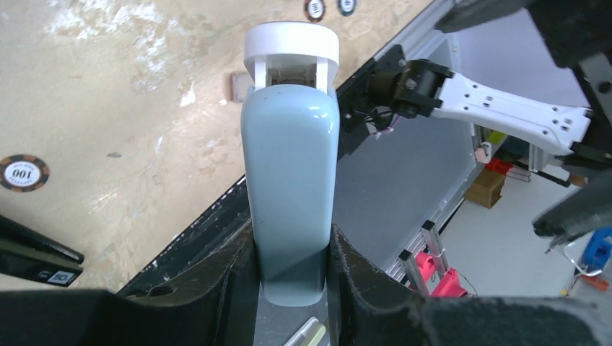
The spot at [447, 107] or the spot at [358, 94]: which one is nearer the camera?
spot at [447, 107]

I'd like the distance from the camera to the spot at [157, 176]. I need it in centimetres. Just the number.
40.3

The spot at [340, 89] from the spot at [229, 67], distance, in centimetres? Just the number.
20.8

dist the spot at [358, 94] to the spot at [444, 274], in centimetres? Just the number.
74.9

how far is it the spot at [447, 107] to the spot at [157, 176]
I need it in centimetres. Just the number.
42.2

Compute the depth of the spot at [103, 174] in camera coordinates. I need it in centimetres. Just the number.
36.3

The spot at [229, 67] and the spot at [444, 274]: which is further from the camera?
spot at [444, 274]

